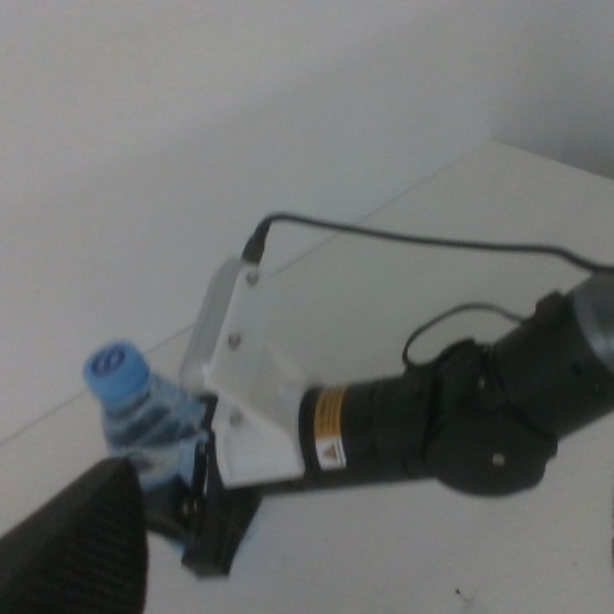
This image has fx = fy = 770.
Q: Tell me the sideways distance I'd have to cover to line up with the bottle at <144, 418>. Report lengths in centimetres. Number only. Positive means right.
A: -12.0
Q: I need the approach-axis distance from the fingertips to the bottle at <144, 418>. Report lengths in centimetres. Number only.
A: 27.2
